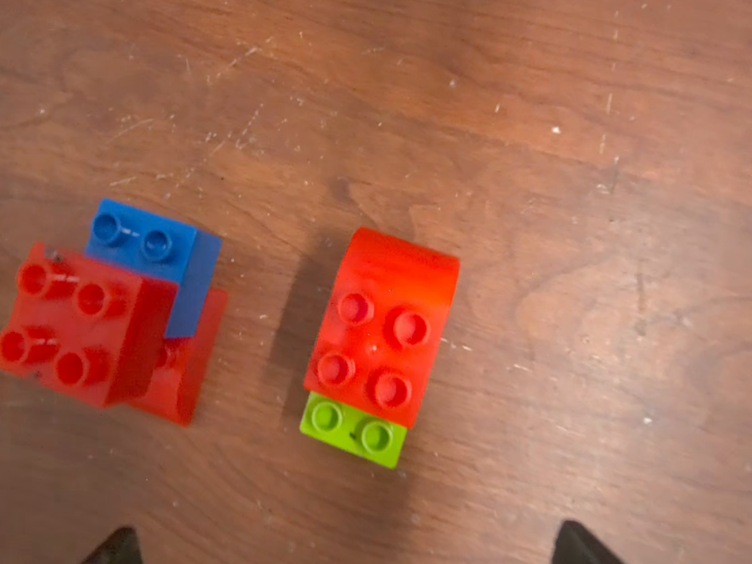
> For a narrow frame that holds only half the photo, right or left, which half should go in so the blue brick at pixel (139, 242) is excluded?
right
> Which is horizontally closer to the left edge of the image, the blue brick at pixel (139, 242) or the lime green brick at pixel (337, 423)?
the blue brick
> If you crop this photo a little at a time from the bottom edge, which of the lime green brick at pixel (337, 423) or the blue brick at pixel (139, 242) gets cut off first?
the lime green brick
